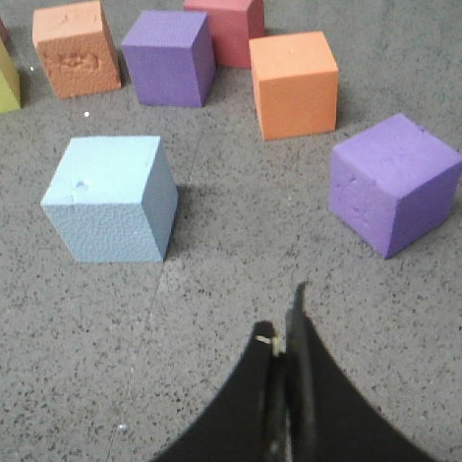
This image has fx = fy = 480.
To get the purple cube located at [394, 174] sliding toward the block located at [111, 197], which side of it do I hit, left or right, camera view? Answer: Right.
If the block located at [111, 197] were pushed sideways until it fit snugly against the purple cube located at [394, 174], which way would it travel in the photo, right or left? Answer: Right.
